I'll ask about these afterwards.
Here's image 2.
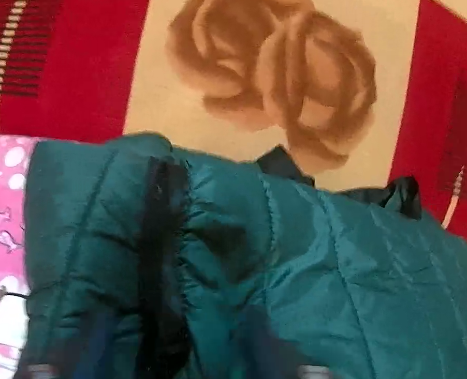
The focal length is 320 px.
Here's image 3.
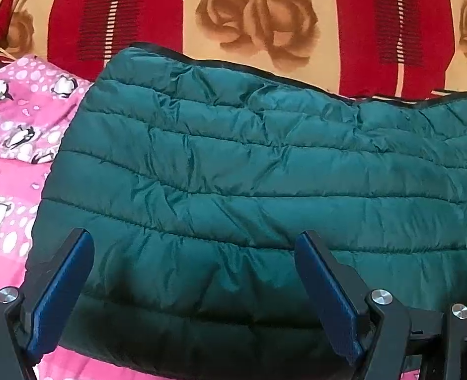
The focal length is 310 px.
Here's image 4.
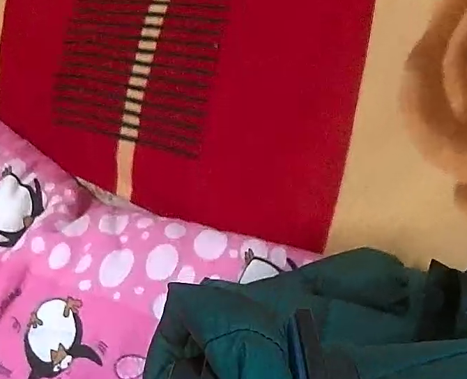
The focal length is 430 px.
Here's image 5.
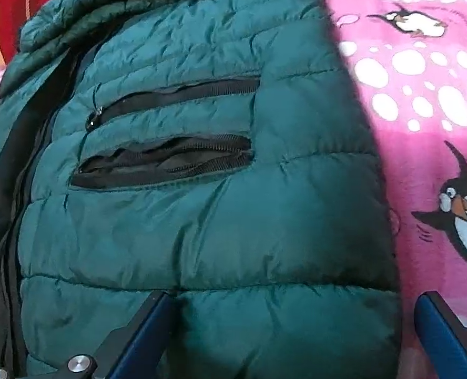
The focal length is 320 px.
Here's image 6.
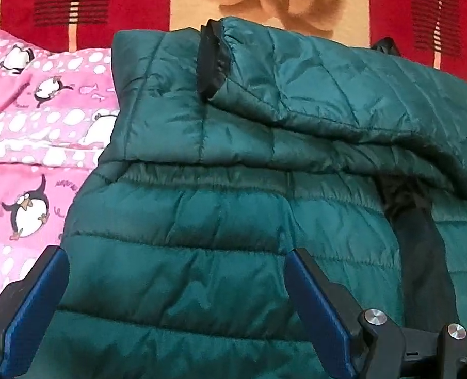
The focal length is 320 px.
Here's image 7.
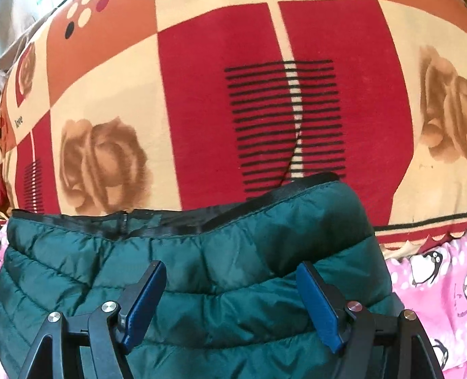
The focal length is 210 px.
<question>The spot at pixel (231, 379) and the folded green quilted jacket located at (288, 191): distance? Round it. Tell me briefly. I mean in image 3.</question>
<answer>About 12 centimetres apart.</answer>
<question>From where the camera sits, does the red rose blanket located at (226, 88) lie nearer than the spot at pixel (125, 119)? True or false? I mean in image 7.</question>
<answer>True.</answer>
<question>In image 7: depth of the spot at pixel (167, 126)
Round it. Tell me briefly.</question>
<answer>About 21 centimetres.</answer>
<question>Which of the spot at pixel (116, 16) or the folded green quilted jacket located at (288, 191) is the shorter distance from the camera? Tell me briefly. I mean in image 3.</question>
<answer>It's the folded green quilted jacket located at (288, 191).</answer>
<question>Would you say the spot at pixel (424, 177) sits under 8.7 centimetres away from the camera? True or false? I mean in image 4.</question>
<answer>False.</answer>
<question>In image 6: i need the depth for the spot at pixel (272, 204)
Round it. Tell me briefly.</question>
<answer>Roughly 19 centimetres from the viewpoint.</answer>
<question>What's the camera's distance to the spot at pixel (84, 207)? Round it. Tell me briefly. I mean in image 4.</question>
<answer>Approximately 27 centimetres.</answer>
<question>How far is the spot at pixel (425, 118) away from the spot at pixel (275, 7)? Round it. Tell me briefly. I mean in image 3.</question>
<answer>Straight line: 30 centimetres.</answer>
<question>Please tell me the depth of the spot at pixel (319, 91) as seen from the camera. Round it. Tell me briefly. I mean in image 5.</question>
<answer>Close to 13 centimetres.</answer>
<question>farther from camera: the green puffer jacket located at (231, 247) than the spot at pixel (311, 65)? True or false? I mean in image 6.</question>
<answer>False.</answer>
